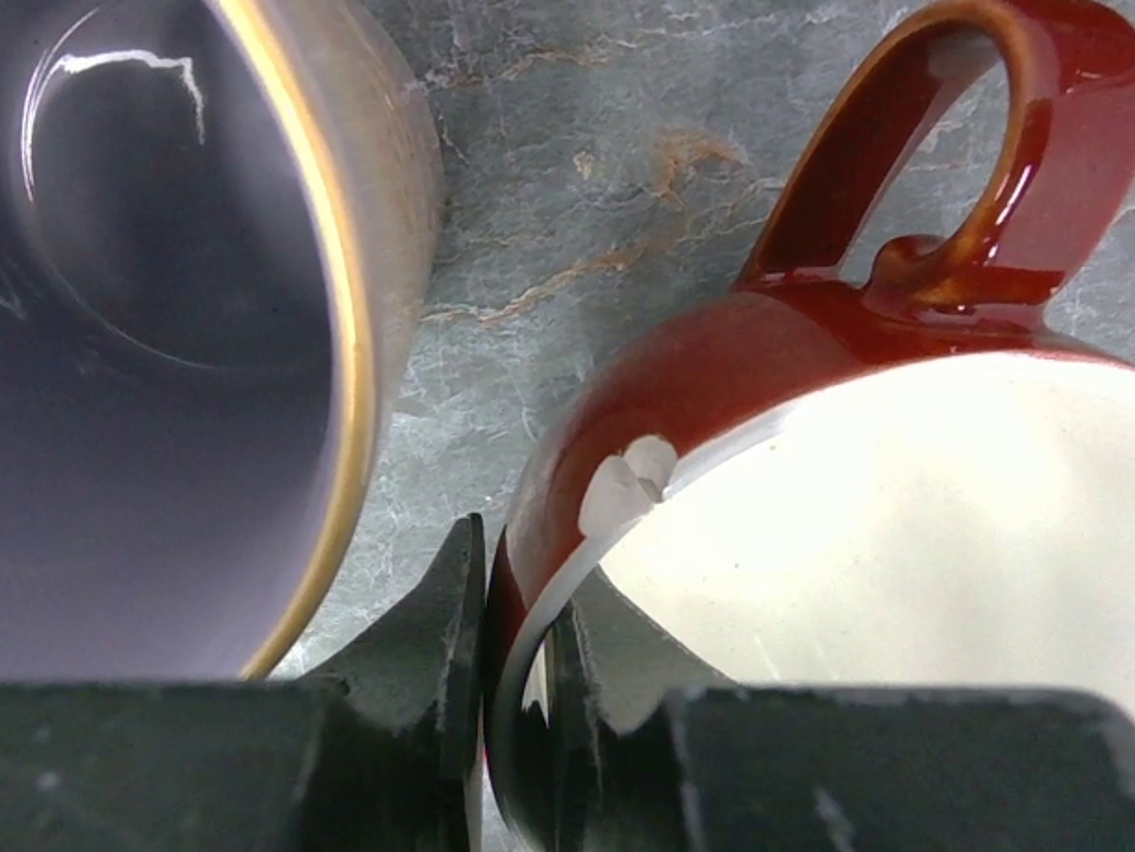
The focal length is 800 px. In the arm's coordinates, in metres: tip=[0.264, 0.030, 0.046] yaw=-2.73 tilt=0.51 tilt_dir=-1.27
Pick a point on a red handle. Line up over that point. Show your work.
Red handle: pixel (1071, 50)
Where the gripper would land: (520, 537)
Error right in the picture ≈ 0.053 m
Error up in the picture ≈ 0.078 m
Picture right, in the arm's axes = (cos(yaw), sin(yaw)) = (cos(-2.73), sin(-2.73)) = (-0.916, -0.400)
Picture up, in the arm's axes = (-sin(yaw), cos(yaw)) = (0.400, -0.916)
Move = error right × picture right + error up × picture up = 0.053 × (-0.916, -0.400) + 0.078 × (0.400, -0.916) = (-0.017, -0.093) m
New position = tip + move = (0.264, 0.030) + (-0.017, -0.093) = (0.247, -0.063) m
Length of the move = √((-0.017)² + (-0.093)²) = 0.095 m
Lined up before the move (within 0.02 m)? 0.095 ≥ 0.02, so no
